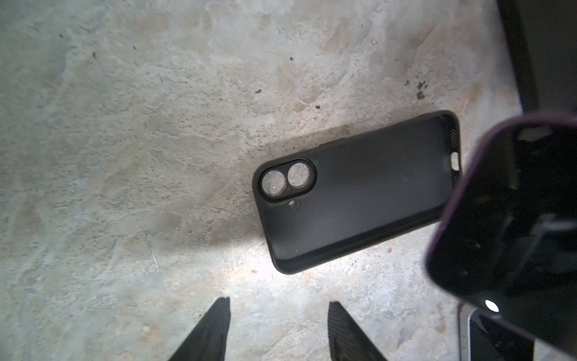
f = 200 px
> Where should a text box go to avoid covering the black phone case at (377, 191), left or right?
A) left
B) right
A
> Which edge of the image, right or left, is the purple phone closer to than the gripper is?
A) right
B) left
A
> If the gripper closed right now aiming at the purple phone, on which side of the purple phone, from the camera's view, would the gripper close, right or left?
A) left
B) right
A
